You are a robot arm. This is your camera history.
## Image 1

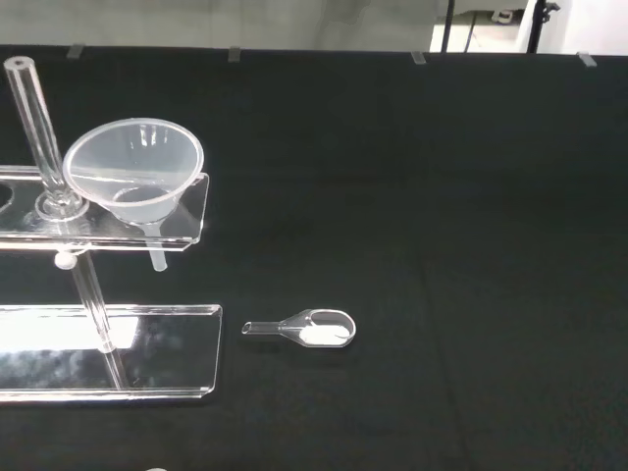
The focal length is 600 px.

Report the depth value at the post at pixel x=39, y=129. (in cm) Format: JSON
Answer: {"answer_cm": 38.0}
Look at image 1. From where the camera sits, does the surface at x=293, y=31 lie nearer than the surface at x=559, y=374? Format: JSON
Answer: {"answer": false}
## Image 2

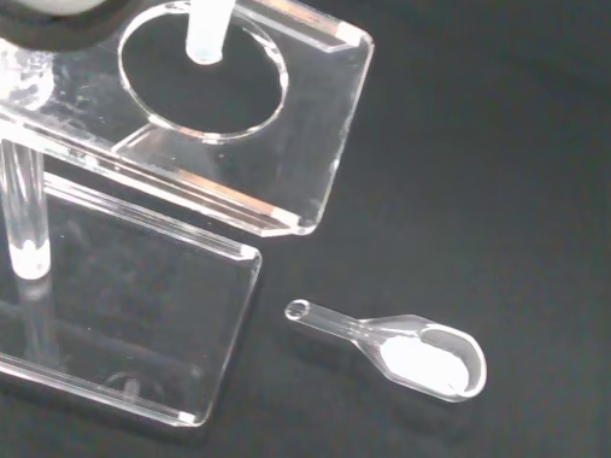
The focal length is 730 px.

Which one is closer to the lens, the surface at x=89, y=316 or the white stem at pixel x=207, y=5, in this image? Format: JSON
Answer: {"answer": "white stem at pixel x=207, y=5"}
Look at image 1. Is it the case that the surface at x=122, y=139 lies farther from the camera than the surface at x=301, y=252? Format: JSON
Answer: {"answer": false}
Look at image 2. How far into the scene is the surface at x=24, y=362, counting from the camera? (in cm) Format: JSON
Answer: {"answer_cm": 32.6}
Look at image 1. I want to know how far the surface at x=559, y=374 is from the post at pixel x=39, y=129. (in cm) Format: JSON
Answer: {"answer_cm": 47.3}
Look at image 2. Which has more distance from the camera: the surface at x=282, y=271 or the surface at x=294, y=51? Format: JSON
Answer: {"answer": "surface at x=282, y=271"}
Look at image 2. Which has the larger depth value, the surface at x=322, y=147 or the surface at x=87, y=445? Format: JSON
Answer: {"answer": "surface at x=87, y=445"}
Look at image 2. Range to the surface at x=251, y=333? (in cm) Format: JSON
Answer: {"answer_cm": 36.0}
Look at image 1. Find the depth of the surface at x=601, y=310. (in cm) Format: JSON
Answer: {"answer_cm": 61.1}
